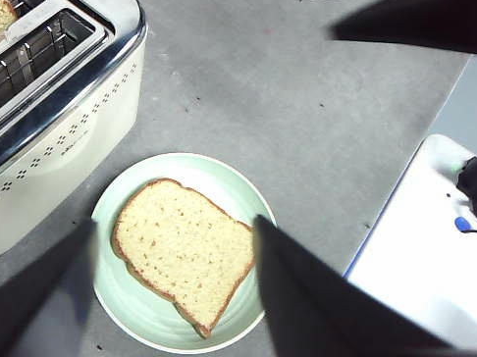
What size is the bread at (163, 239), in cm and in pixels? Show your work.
Physical size ≈ 13.4 cm
Endpoints: (122, 211), (235, 288)
Size in pixels = √((235 − 122)² + (288 − 211)²) = 137 px
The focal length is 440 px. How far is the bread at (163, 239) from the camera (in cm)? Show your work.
Depth = focal length × physical size ÷ size in pixels = 440 × 13.4 ÷ 137 = 43.0 cm
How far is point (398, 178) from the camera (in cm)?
56.1
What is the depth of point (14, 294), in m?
0.08
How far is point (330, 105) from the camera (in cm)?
60.2
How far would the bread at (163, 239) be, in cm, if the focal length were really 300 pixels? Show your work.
Depth = focal length × physical size ÷ size in pixels = 300 × 13.4 ÷ 137 = 29.3 cm
